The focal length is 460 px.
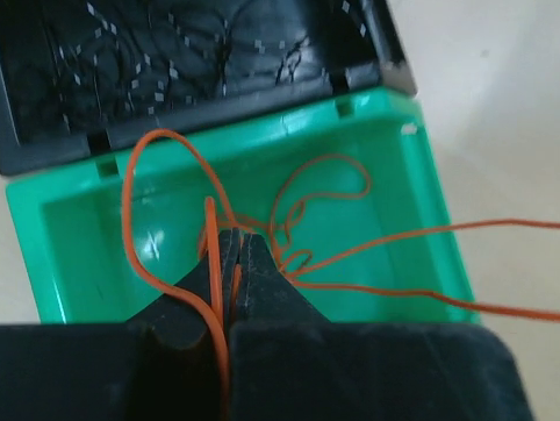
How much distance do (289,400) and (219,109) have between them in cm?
14.3

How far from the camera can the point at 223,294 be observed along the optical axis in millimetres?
92

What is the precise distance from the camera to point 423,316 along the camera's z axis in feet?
0.769

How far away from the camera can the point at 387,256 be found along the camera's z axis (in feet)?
0.832

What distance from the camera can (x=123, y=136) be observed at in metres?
0.157

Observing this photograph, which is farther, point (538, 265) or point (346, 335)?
point (538, 265)

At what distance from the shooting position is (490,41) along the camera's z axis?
26.9 cm

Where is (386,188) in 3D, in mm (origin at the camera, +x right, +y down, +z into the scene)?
(54, -11, 236)

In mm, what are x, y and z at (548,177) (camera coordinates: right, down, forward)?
(160, -20, 274)

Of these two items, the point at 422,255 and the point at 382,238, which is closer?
the point at 422,255

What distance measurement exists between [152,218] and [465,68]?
19.8 centimetres

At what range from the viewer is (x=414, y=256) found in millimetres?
228

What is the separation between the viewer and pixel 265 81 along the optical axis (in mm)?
242

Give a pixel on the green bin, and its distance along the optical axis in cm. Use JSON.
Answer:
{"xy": [268, 127], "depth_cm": 16.9}

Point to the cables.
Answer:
(303, 202)

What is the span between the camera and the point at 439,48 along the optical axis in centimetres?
26.4

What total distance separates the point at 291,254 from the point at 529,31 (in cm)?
19.7

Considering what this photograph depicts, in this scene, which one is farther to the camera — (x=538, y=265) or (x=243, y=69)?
(x=538, y=265)

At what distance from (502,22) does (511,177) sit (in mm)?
93
